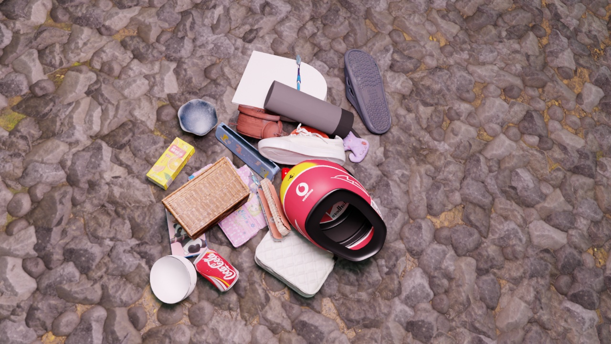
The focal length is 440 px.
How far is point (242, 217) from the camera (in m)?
1.158
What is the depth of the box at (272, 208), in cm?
113.8
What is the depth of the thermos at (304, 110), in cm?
121.3
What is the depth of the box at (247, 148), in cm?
120.8
